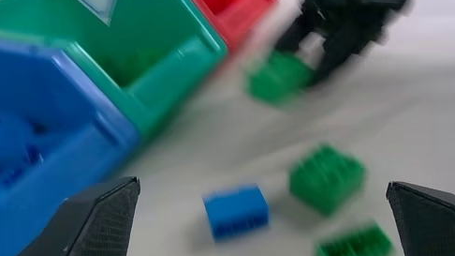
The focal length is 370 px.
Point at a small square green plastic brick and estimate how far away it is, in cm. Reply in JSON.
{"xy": [325, 179], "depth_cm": 20.0}
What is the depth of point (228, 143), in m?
0.264
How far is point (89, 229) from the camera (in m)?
0.068
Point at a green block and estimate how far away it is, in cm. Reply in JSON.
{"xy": [286, 74], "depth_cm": 27.8}
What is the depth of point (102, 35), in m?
0.336
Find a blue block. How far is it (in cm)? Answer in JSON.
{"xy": [240, 210], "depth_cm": 19.5}
